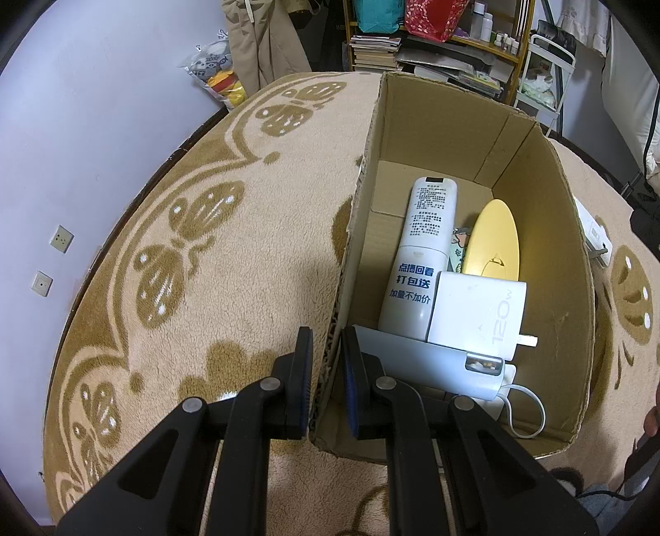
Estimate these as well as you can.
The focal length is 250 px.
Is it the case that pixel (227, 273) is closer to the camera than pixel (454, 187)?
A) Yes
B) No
B)
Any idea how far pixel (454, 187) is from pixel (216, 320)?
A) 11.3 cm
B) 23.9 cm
B)
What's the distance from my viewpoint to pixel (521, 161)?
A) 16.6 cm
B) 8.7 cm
A)
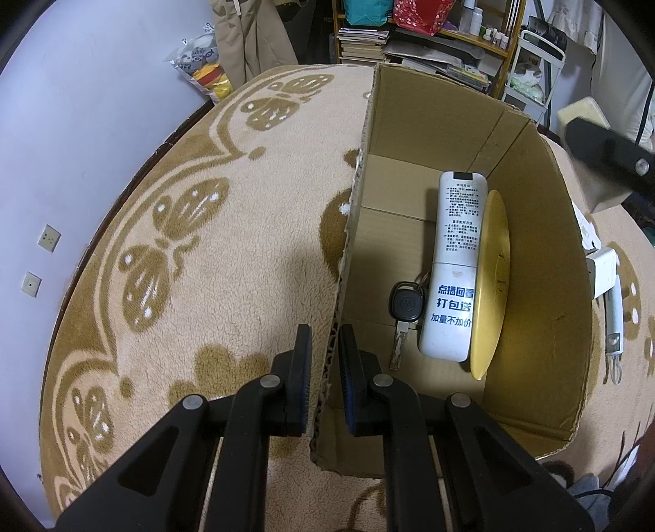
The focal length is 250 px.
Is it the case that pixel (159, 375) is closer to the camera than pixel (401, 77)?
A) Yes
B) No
B)
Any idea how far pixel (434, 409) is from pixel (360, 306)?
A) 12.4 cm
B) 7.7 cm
A)
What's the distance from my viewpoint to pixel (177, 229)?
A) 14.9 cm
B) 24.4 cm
B)
